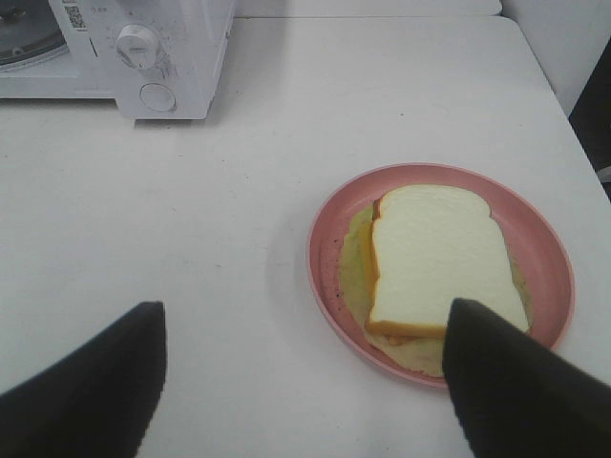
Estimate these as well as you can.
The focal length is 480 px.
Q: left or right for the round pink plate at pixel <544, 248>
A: right
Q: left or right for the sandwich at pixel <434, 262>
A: right
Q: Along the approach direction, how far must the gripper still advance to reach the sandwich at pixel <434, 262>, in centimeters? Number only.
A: 21.5
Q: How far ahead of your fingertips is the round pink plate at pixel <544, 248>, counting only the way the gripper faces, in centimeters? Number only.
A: 26.2
